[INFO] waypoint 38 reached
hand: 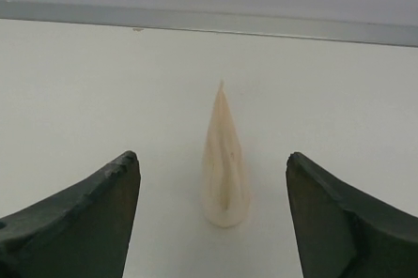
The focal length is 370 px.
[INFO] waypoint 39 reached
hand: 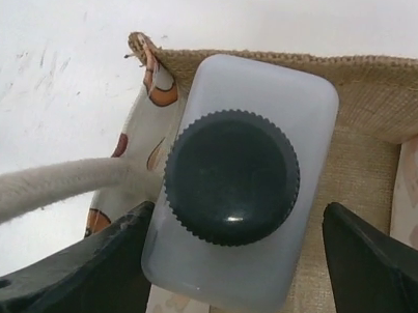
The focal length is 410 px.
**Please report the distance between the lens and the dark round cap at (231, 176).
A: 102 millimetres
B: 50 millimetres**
A: 102 millimetres

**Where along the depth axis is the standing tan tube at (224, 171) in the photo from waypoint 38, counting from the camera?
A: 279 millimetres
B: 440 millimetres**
A: 279 millimetres

